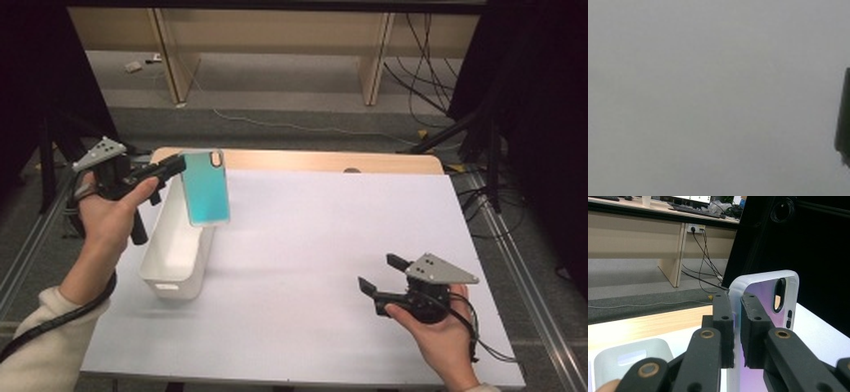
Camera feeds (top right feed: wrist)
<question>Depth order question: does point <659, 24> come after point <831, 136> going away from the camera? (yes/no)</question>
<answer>yes</answer>
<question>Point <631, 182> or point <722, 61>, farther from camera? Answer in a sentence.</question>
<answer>Seen from the camera, of point <631, 182> and point <722, 61> the further one is point <722, 61>.</answer>
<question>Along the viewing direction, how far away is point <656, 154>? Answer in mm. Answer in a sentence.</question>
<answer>Seen from the camera, point <656, 154> lies at a depth of 229mm.</answer>
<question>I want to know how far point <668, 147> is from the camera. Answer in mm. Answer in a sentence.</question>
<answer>Point <668, 147> appears at a camera distance of 233mm.</answer>
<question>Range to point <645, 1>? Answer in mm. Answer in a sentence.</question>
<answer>Point <645, 1> appears at a camera distance of 336mm.</answer>
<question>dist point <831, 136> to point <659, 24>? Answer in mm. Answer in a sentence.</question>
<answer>Going straight from point <831, 136> to point <659, 24> covers 158mm.</answer>
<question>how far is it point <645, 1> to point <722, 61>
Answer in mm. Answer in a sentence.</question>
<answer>Point <645, 1> and point <722, 61> are 102mm apart.</answer>
